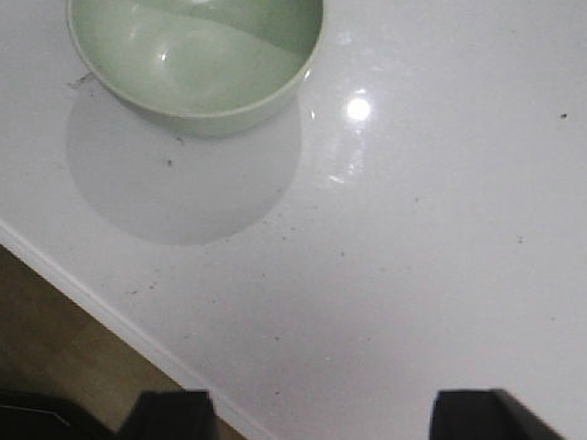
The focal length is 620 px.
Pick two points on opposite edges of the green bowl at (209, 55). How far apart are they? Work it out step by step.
True size ~ 12.3 cm
Opposite edges: (83, 57), (311, 57)
Apparent size = 311 - 83 = 228 px
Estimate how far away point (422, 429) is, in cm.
32.9
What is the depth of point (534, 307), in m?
0.354
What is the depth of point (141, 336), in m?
0.333
